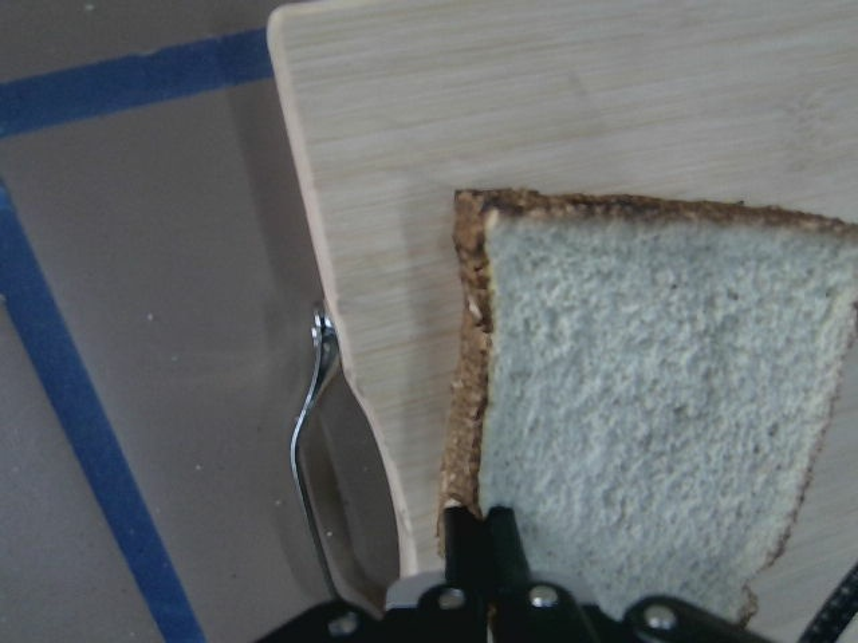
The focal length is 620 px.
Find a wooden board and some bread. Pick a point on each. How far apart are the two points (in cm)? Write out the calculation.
Wooden board: pixel (418, 99), depth ≈ 13.0 cm
Bread: pixel (653, 344), depth ≈ 14.2 cm
Difference across the image ≈ 7.4 cm
Depth difference = 14.2 - 13.0 = 1.2 cm
Distance = sqrt(difference across the image^2 + depth difference^2) = sqrt(7.4^2 + 1.2^2) = 7.5 cm
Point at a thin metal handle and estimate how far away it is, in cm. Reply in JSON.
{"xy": [326, 344], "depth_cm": 15.3}
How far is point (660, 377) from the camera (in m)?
0.144
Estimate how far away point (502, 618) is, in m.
0.111
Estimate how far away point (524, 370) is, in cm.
13.9
